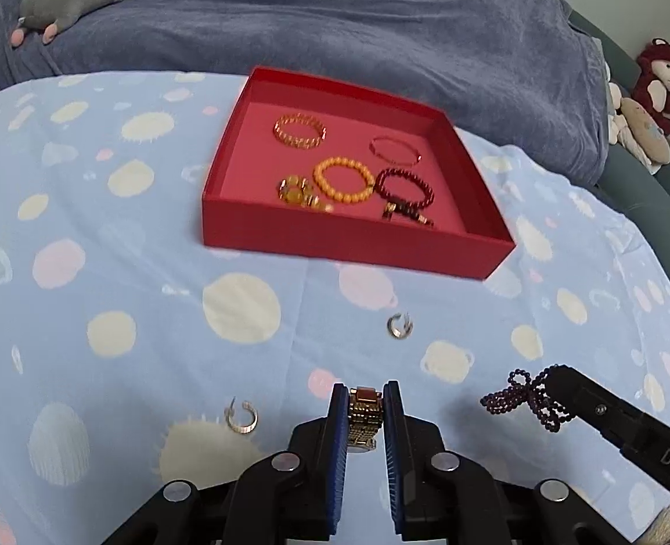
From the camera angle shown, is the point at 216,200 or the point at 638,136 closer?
the point at 216,200

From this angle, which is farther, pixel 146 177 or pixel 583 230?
pixel 583 230

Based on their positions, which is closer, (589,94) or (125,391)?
(125,391)

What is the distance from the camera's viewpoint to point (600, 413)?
4.68 inches

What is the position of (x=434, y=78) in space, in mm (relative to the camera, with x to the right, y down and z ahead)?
(258, -536, 846)

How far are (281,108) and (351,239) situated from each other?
0.238 metres

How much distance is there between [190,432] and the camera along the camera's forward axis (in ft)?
0.555

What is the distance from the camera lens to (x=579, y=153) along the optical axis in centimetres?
98.7

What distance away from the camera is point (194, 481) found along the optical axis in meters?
0.153

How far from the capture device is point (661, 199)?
0.941 m

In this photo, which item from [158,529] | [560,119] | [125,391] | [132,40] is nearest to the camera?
[158,529]

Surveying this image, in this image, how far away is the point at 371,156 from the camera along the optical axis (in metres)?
0.376

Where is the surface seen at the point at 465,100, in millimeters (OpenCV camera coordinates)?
(352, -490, 872)

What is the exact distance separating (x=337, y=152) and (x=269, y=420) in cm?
27.8

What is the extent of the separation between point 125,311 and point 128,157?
171mm

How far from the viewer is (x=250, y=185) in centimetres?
29.9

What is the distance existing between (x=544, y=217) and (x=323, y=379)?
1.245 ft

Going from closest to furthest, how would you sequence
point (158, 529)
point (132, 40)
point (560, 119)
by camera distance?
point (158, 529)
point (132, 40)
point (560, 119)

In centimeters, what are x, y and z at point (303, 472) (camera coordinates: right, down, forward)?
(-0.8, 4.3, 6.9)

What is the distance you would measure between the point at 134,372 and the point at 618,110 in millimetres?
2190

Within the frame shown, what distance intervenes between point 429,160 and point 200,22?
76.5 cm

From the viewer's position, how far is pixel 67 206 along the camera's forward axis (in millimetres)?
237

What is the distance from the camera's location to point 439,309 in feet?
0.874
